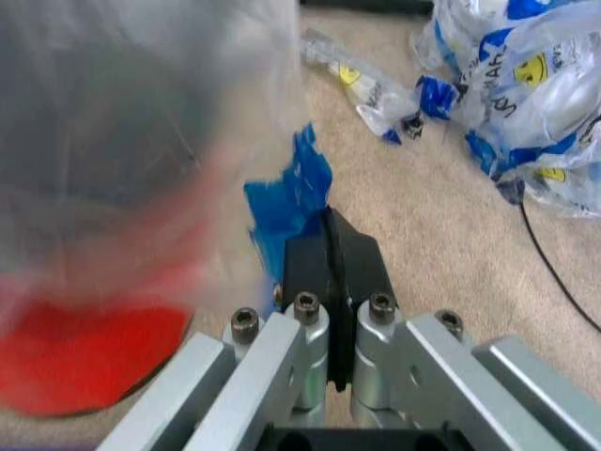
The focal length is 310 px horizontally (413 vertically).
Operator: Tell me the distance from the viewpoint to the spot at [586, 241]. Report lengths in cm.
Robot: about 68.9 centimeters
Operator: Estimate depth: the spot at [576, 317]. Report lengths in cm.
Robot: about 57.4 centimeters
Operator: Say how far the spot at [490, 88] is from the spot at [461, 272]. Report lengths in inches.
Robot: about 14.3 inches
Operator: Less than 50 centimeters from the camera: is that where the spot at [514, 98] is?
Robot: no
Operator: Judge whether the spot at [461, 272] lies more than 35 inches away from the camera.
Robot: no
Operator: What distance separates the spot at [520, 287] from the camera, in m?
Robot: about 0.573 meters
